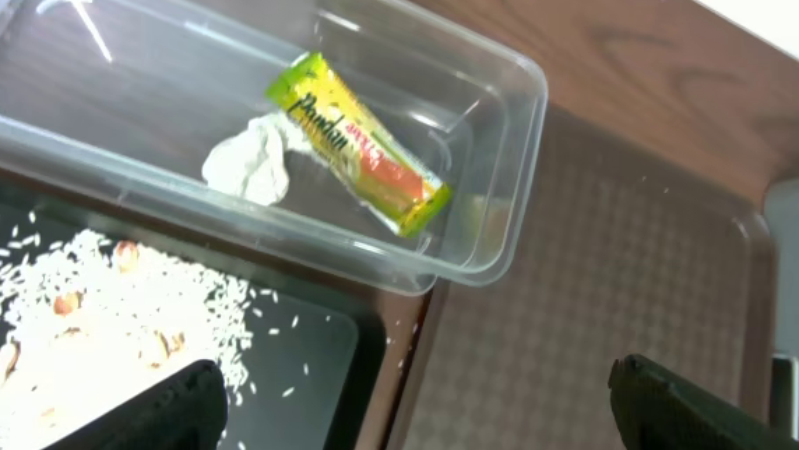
<question>Sideways distance, fingertips to the green-and-yellow wrapper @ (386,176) (m)? Positive means right.</question>
<answer>-0.020</answer>
<question>how far is the black tray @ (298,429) off the gripper centerline, left or right (m)? Count right as positive.</question>
<answer>-0.073</answer>
<question>depth of the green-and-yellow wrapper
Give it in m.</question>
<answer>0.312</answer>
<question>Robot self-check: advance 0.06 m in gripper direction; still short of the black tray?</question>
<answer>yes</answer>
